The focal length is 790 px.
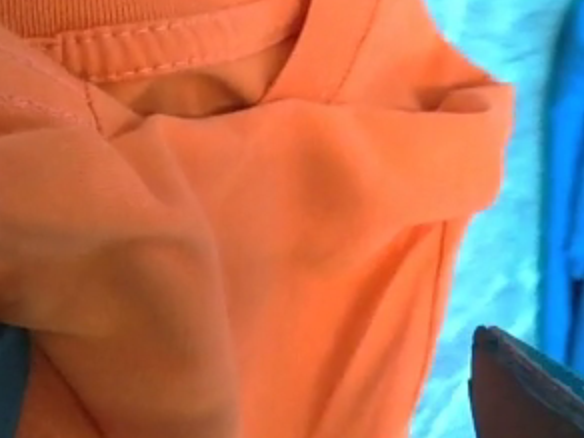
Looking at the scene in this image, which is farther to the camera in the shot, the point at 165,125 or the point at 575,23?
the point at 575,23

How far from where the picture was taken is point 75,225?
0.13 metres

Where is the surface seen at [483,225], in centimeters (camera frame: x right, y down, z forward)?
(6.8, 0.2, 28.0)

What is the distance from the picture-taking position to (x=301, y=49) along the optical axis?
0.18m

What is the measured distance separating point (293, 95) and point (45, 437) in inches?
3.68

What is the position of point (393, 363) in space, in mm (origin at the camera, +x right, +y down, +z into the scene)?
(28, 40, 220)

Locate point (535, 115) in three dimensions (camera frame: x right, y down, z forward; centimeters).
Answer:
(9.1, -3.9, 29.6)

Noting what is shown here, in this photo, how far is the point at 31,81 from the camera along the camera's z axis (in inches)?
5.29

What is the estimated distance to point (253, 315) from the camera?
180 millimetres

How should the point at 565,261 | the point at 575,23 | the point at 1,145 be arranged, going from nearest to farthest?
the point at 1,145 < the point at 575,23 < the point at 565,261

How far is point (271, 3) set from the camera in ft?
0.59

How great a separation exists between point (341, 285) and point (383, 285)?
0.01 metres

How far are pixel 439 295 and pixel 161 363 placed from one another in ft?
0.36

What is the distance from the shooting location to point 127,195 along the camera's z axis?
0.14 m

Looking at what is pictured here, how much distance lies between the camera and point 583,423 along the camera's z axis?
9.5 centimetres

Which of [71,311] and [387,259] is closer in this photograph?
[71,311]

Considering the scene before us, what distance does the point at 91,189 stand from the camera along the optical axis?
0.13 m

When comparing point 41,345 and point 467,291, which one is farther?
point 467,291

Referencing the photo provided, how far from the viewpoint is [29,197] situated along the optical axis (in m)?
0.12

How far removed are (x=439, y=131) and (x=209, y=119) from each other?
6.5cm

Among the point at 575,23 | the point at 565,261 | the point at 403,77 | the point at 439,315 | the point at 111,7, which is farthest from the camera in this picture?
the point at 565,261

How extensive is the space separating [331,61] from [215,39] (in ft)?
0.12

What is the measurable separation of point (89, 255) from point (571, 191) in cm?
23.5
